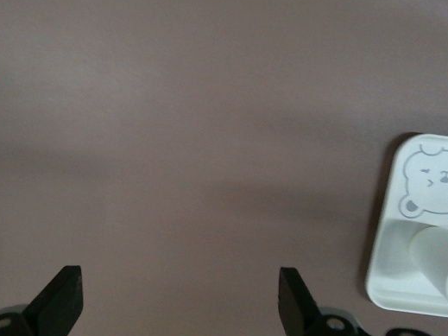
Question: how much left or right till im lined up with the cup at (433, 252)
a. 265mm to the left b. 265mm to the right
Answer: b. 265mm to the right

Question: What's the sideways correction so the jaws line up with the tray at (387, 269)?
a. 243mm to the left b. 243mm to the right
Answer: b. 243mm to the right

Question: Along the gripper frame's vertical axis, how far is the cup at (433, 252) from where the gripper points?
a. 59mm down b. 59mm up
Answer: a. 59mm down

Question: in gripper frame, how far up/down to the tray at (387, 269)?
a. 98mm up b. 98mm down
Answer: b. 98mm down

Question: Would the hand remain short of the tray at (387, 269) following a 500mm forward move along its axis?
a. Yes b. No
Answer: b. No

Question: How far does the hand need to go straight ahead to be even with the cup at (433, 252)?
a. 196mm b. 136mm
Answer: a. 196mm

